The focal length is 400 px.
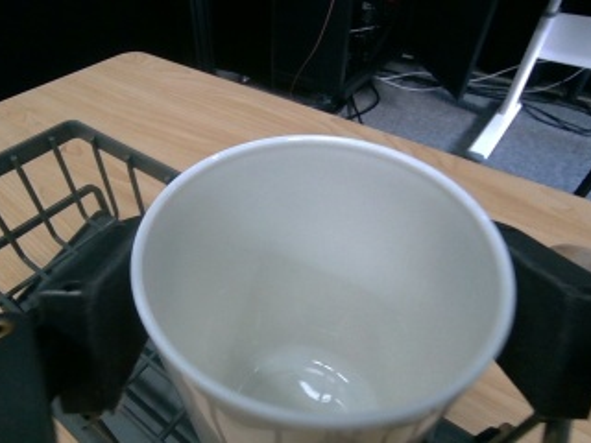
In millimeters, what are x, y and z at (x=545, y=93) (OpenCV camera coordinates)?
(1021, -527, 1719)

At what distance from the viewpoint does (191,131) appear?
0.38 meters

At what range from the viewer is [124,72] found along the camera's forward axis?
18.70 inches

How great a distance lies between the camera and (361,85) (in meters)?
1.60

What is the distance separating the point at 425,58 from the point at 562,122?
554 mm

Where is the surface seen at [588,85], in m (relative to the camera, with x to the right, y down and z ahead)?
(1.153, -0.537, 1.672)

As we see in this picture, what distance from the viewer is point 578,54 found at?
134.8 centimetres

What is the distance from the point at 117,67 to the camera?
1.595 feet

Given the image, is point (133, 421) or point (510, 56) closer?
point (133, 421)

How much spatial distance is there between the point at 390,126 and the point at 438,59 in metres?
0.32

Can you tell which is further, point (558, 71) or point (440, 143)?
point (558, 71)

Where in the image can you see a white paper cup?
(324, 277)

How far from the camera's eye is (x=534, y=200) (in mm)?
331

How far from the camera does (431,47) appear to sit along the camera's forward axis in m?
1.59

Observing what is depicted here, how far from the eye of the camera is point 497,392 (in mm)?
215

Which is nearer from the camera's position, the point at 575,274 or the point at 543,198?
the point at 575,274

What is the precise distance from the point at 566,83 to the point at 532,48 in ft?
1.29

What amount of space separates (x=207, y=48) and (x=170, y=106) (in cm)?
107.5
